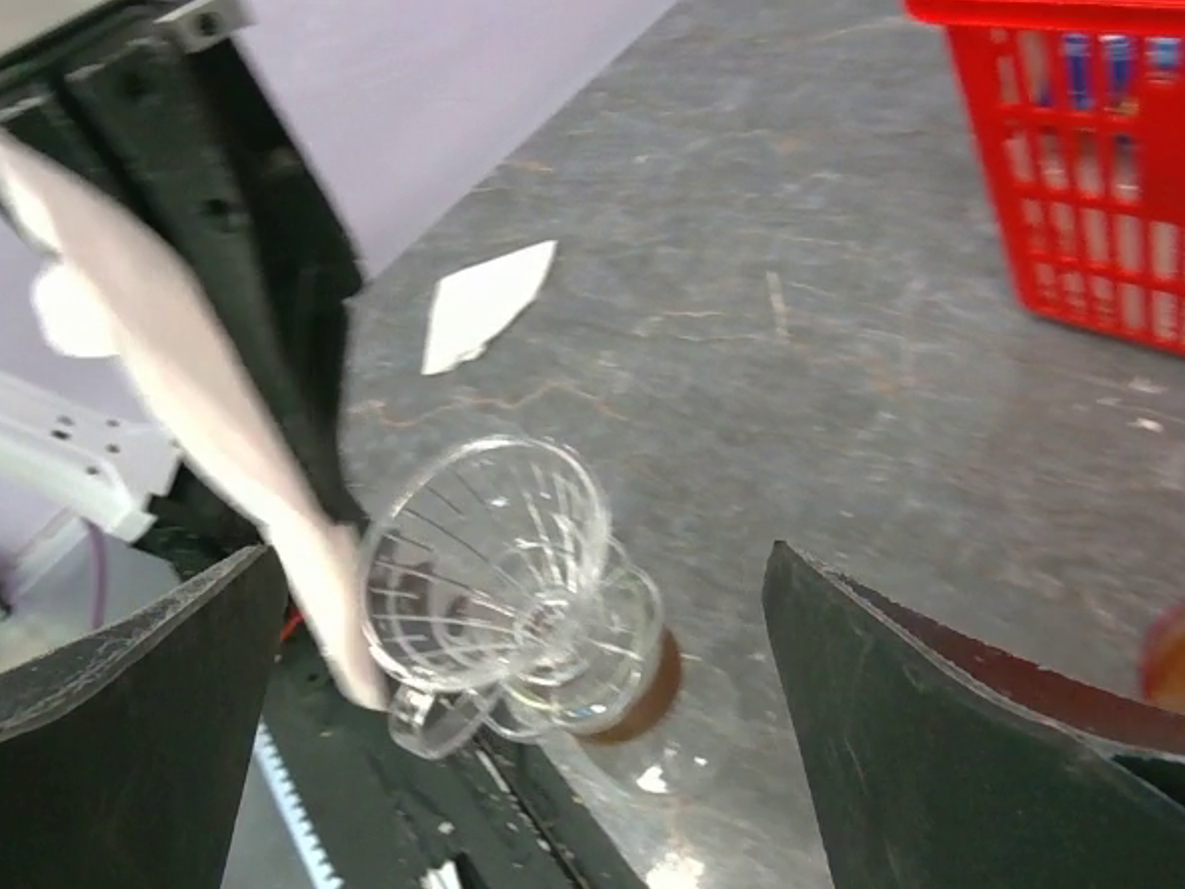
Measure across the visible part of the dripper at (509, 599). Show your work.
Physical span: about 12.3 cm
Opposite edges: (484, 436), (532, 739)
Span in pixels = sqrt((532 - 484)^2 + (739 - 436)^2) = 307 px
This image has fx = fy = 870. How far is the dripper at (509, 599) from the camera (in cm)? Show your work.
Distance from the camera = focal length * physical span / span in pixels = 870 * 12.3 / 307 = 34.9 cm
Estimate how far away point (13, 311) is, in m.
0.736
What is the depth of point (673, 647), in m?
0.384
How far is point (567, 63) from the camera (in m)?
0.900
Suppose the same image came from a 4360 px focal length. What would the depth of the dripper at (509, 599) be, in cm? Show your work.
Distance from the camera = focal length * physical span / span in pixels = 4360 * 12.3 / 307 = 174.7 cm
